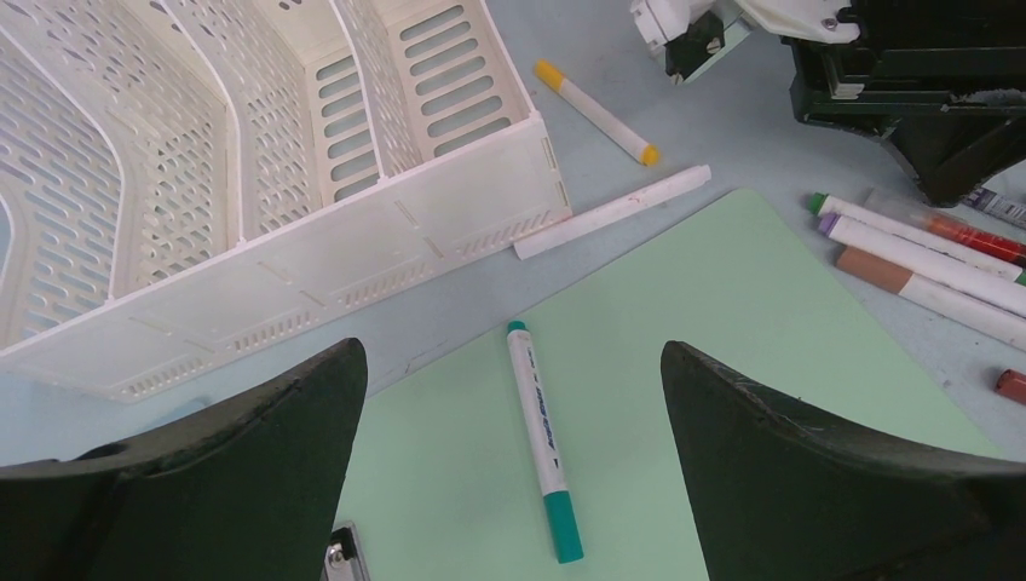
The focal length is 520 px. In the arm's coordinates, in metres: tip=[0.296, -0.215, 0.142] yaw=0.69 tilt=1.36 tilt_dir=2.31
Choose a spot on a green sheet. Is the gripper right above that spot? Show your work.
Green sheet: pixel (721, 287)
Going straight down, the gripper lands at: (579, 442)
Offset right in the picture ≈ 0.081 m
Offset up in the picture ≈ 0.077 m
Picture right, in the arm's axes = (cos(yaw), sin(yaw)) = (cos(0.69), sin(0.69)) = (0.771, 0.637)
Picture up, in the arm's axes = (-sin(yaw), cos(yaw)) = (-0.637, 0.771)
Move = offset right × picture right + offset up × picture up = 0.081 × (0.771, 0.637) + 0.077 × (-0.637, 0.771) = (0.013, 0.111) m
Goal = tip + move = (0.296, -0.215) + (0.013, 0.111) = (0.309, -0.104) m
Distance to move = √(0.013² + 0.111²) = 0.112 m
Lined up (within 0.02 m)? 0.112 ≥ 0.02, so no
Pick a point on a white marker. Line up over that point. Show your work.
White marker: pixel (617, 132)
Going straight down, the gripper lands at: (579, 442)
Offset right in the picture ≈ 0.038 m
Offset up in the picture ≈ 0.188 m
Picture right, in the arm's axes = (cos(yaw), sin(yaw)) = (cos(0.69), sin(0.69)) = (0.771, 0.637)
Picture up, in the arm's axes = (-sin(yaw), cos(yaw)) = (-0.637, 0.771)
Move = offset right × picture right + offset up × picture up = 0.038 × (0.771, 0.637) + 0.188 × (-0.637, 0.771) = (-0.090, 0.169) m
Goal = tip + move = (0.296, -0.215) + (-0.090, 0.169) = (0.206, -0.046) m
Distance to move = √((-0.090)² + 0.169²) = 0.191 m
Lined up before moving (within 0.02 m)? 0.191 ≥ 0.02, so no
